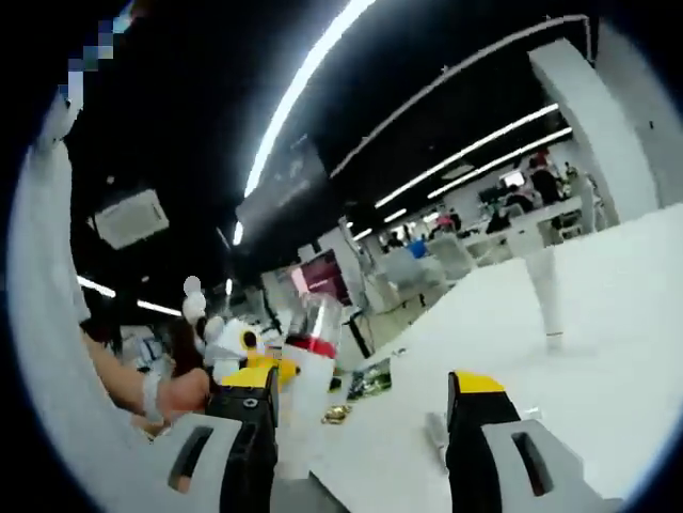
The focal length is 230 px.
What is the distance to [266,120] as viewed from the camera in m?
1.870

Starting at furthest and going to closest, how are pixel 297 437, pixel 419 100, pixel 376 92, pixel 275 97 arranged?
pixel 419 100
pixel 376 92
pixel 275 97
pixel 297 437

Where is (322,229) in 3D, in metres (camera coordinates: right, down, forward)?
(-0.110, -0.130, 0.749)

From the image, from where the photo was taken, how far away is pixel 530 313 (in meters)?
0.425

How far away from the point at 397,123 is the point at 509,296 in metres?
3.183

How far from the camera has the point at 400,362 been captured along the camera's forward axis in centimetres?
54.9

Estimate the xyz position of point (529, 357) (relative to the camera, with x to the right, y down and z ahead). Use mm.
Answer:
(317, 163, 296)

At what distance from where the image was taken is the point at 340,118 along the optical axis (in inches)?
94.70

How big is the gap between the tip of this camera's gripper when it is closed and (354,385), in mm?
465

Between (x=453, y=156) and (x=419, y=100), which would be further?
(x=453, y=156)

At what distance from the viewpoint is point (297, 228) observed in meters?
0.811

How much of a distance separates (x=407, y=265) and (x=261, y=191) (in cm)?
236.7

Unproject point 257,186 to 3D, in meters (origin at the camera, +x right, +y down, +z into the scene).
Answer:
(-0.425, -0.354, 0.873)

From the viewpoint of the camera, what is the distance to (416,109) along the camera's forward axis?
2574 mm

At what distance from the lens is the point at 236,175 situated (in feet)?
8.108

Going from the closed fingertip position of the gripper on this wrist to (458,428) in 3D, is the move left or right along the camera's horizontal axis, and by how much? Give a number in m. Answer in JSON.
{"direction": "right", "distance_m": 0.027}

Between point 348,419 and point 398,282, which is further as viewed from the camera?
point 398,282

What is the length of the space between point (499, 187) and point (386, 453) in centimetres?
538.3

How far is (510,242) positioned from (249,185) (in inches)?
125.46

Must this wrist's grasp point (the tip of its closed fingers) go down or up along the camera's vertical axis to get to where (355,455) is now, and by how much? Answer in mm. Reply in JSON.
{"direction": "down", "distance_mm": 249}

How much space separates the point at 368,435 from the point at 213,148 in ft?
8.953

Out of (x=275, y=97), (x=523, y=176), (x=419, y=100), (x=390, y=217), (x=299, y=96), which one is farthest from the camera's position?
(x=390, y=217)

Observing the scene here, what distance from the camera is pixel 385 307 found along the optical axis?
375.2 centimetres

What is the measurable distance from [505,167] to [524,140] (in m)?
0.886

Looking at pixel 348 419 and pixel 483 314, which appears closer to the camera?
pixel 348 419

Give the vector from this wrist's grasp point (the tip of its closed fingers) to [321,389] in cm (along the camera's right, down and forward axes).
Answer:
(-3.8, 4.1, 3.2)

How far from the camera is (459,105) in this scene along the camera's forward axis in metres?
2.550
